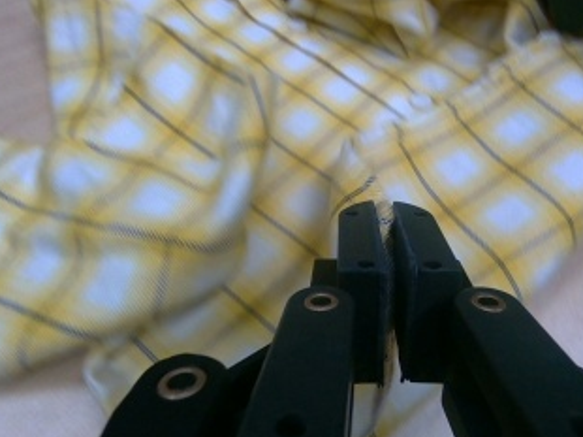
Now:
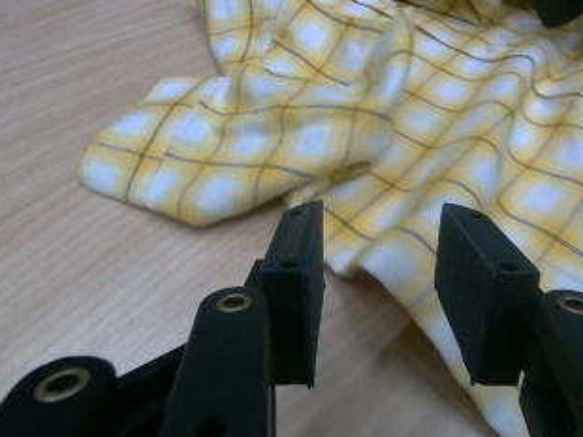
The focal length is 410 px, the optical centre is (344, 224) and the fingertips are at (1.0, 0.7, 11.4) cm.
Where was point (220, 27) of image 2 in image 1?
[63, 59]
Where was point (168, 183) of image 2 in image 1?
out of view
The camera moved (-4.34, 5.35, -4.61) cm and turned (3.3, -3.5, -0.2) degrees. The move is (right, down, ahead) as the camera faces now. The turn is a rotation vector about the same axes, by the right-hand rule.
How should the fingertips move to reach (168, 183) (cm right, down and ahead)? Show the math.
In image 1: out of view, so can't triangulate
Estimated depth ≈ 17.0 cm
Right of the camera = (x − centre x) × depth / focal length = (168 − 344) × 17.0 / 410 = -7.3 cm
Down from the camera = (y − centre y) × depth / focal length = (183 − 224) × 17.0 / 410 = -1.7 cm
Offset = (right, down, depth) − fingertips = (-7.3, -1.7, 17.0) − (1.0, 0.7, 11.4) = (-8.3, -2.4, 5.6) cm
Between the fingers? no
